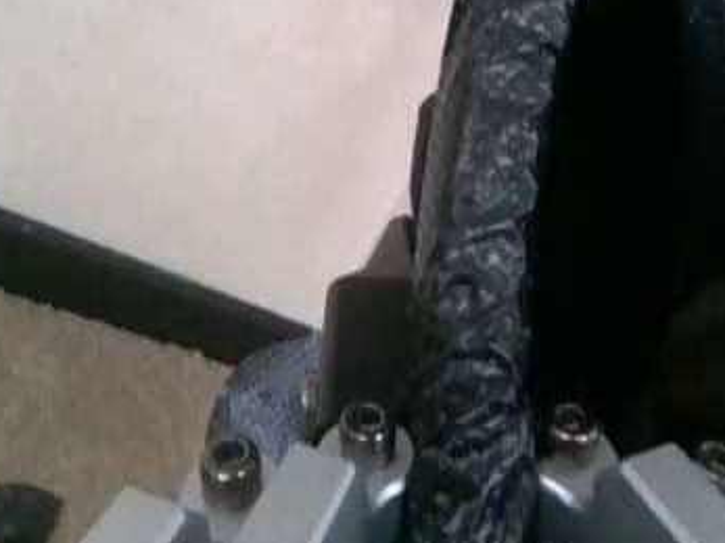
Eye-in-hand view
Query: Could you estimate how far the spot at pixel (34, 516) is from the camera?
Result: Its depth is about 15.9in.
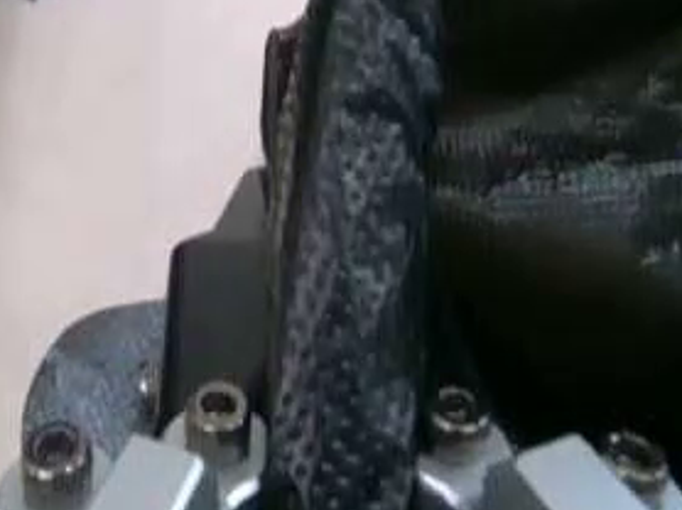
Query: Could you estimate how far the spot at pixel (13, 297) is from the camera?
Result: Its depth is about 19.0in.
